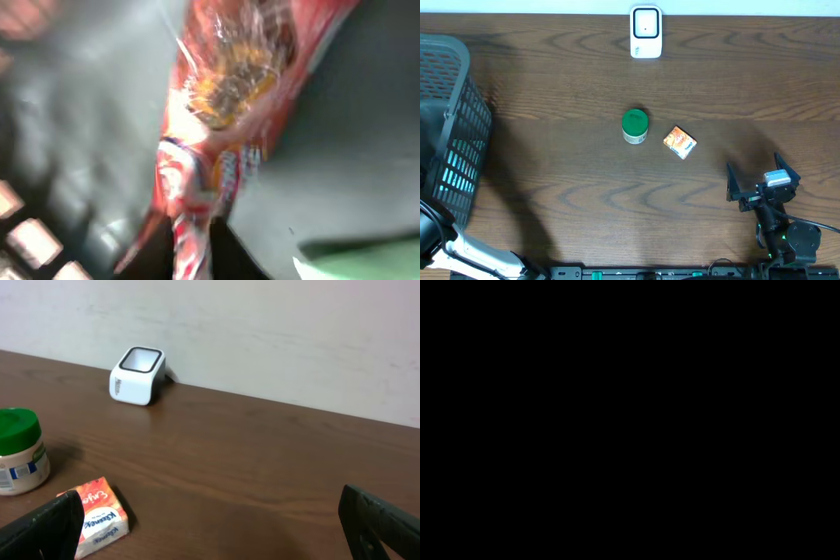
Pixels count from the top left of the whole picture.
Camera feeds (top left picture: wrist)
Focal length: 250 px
1. Checking: how far is the packet near (227, 117) from my camera right now?
about 3.5 inches
2. Should the hand be moved left or right to match up with the packet near (227, 117)?
right
3. For the tool to point directly at the packet near (227, 117), does it move up or down in the camera picture?
up
